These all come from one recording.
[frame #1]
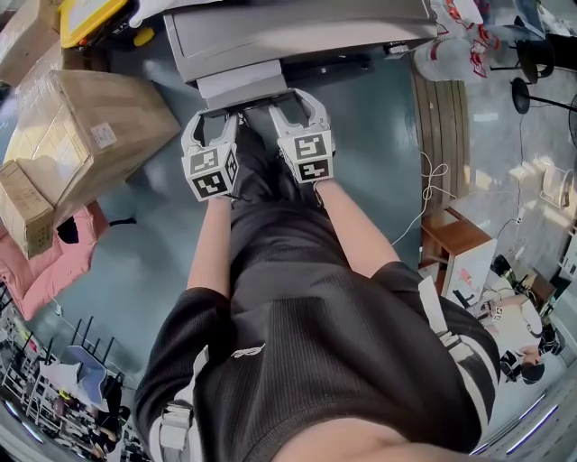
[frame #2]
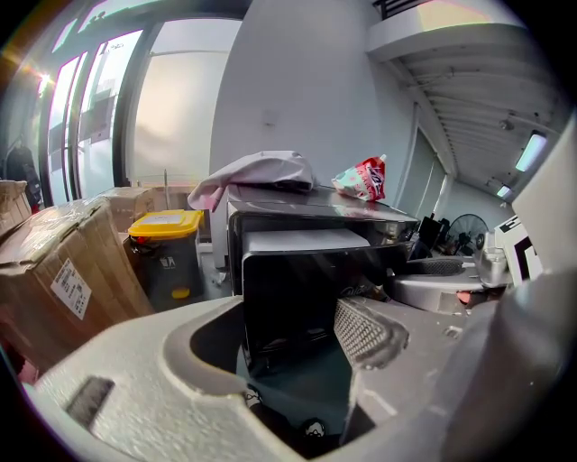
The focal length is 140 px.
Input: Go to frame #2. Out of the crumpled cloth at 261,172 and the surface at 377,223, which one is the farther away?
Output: The crumpled cloth at 261,172
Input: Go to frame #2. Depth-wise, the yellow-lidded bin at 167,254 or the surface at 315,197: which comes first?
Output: The surface at 315,197
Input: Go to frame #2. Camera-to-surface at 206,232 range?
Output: About 128.0 cm
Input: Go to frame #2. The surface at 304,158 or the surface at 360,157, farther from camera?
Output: The surface at 360,157
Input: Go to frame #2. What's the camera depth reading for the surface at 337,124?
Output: About 96.1 cm
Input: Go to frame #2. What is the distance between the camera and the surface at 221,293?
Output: About 89.0 cm
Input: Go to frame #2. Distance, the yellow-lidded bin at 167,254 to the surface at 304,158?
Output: About 79.4 cm
